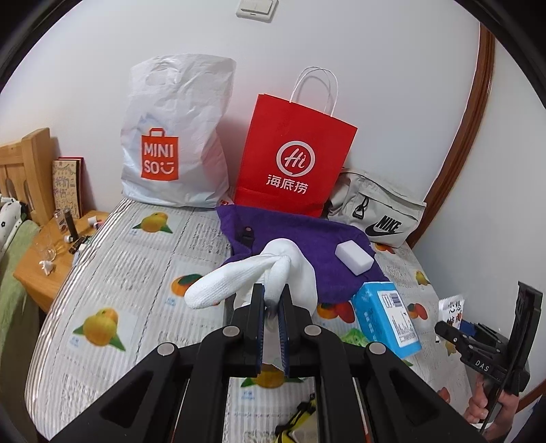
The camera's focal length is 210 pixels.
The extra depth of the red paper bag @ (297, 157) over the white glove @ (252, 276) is 0.309 m.
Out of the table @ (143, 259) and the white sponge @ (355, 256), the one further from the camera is the white sponge.
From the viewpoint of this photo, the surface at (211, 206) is 0.456 m away.
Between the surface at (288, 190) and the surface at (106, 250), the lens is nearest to the surface at (106, 250).
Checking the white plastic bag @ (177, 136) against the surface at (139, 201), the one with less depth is the white plastic bag @ (177, 136).
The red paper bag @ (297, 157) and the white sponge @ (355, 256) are 0.250 m apart.
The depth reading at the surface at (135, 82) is 0.247 m.
